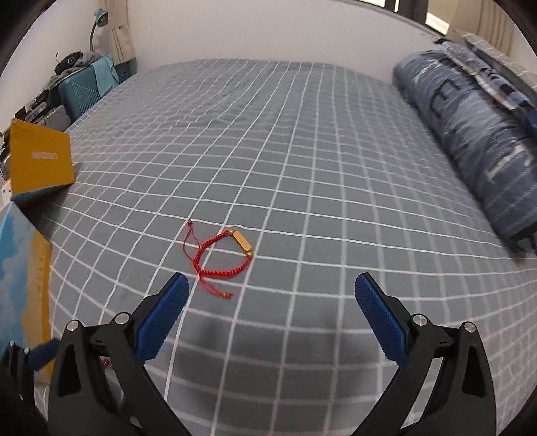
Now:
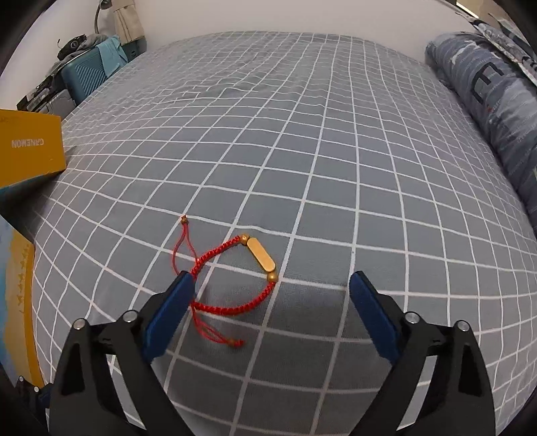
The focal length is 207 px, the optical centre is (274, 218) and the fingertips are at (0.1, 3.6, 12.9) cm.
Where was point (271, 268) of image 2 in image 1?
[248, 248]
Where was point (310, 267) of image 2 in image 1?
[274, 248]
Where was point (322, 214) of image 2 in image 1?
[284, 217]
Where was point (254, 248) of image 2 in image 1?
[238, 237]
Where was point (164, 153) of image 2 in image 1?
[167, 175]
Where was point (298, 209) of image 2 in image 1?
[266, 213]
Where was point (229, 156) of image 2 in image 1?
[218, 178]
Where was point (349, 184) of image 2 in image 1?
[304, 196]
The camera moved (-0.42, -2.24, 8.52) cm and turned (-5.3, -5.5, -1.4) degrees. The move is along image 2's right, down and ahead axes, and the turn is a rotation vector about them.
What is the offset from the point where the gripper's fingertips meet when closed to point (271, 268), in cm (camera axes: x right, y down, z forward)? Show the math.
Same point in image 1: (248, 248)
Lens distortion: small
Corrected for the turn = (248, 248) rotated by (5.3, 5.5, 1.4) degrees = (268, 228)
Disparity in y = 228 - 268 = -40 px
Pixels from centre = 228 - 218 = 10 px
Depth = (focal length · move down - pixels from centre · move ahead) / disparity = (207 · (-2.24) - 10 · 8.52) / (-40) = (-463.68 - 85.2) / (-40) = -548.88 / (-40) = 13.7 cm
Right of the camera = (x - centre x) · depth / focal length = (271 - 274) · 13.7 / 207 = -0.2 cm
Down from the camera = (y - centre y) · depth / focal length = (268 - 218) · 13.7 / 207 = 3.3 cm
Offset = (right, down, depth) - fingertips = (-0.2, 3.3, 13.7) - (0.1, 3.6, 12.9) = (-0.3, -0.3, 0.8) cm
Would the fingertips close on that exact spot? maybe
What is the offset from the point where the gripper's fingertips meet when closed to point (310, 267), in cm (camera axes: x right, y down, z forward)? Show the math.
Same point in image 1: (274, 248)
Lens distortion: small
Corrected for the turn = (274, 248) rotated by (5.3, 5.5, 1.4) degrees = (293, 229)
Disparity in y = 229 - 267 = -38 px
Pixels from centre = 229 - 218 = 11 px
Depth = (focal length · move down - pixels from centre · move ahead) / disparity = (207 · (-2.24) - 11 · 8.52) / (-38) = (-463.68 - 93.72) / (-38) = -557.4 / (-38) = 14.7 cm
Right of the camera = (x - centre x) · depth / focal length = (310 - 274) · 14.7 / 207 = 2.6 cm
Down from the camera = (y - centre y) · depth / focal length = (267 - 218) · 14.7 / 207 = 3.5 cm
Offset = (right, down, depth) - fingertips = (2.6, 3.5, 14.7) - (0.1, 3.6, 12.9) = (2.5, -0.1, 1.8) cm
Would the fingertips close on that exact spot? no
